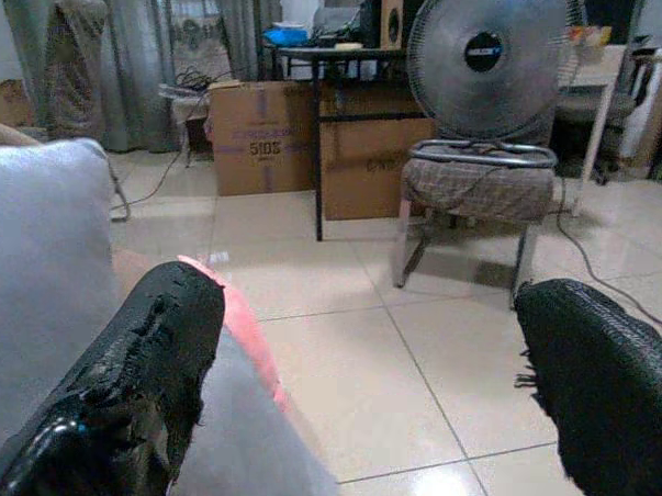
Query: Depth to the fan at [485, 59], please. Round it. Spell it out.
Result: One hundred fourteen centimetres.
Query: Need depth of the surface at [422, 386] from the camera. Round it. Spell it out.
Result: One hundred two centimetres.
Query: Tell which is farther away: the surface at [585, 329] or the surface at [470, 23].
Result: The surface at [470, 23].
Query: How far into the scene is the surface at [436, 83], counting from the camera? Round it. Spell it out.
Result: One hundred twenty-four centimetres.
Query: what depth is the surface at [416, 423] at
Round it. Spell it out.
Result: Ninety-three centimetres.
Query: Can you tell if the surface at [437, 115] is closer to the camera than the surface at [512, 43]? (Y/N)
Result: N.
